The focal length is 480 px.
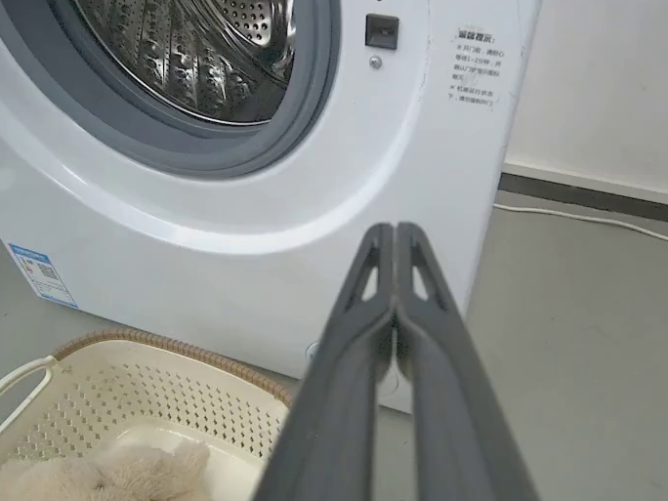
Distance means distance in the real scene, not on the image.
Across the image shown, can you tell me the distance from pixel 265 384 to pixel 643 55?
734 mm

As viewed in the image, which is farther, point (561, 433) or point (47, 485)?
point (561, 433)

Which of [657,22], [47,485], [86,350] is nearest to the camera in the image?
[47,485]

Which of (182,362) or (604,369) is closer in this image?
(182,362)

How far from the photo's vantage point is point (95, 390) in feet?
1.893

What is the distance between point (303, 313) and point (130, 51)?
0.336m

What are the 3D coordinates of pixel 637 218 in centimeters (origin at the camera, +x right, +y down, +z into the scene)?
(57.8, -6.1, 85.6)

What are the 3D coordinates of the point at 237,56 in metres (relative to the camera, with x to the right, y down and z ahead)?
(-0.096, -0.194, 0.469)

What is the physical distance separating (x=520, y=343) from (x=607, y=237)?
31.6 cm

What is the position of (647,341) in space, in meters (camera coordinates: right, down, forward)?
(0.468, 0.137, 0.681)

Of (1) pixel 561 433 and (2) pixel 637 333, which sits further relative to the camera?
(2) pixel 637 333

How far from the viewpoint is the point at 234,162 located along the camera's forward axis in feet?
1.428

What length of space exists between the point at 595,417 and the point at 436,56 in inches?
21.40

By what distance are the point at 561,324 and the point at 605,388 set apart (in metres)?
0.111

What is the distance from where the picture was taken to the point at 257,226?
1.587 feet

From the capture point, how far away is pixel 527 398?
631 mm

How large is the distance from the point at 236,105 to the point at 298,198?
144 millimetres

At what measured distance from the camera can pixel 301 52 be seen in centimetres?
33.7

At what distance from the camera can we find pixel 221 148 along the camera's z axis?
447 mm

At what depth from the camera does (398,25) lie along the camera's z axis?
0.302m

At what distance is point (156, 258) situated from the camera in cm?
55.8

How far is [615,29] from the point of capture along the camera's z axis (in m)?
0.676

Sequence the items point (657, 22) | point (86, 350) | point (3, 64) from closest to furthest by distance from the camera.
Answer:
point (3, 64) < point (86, 350) < point (657, 22)
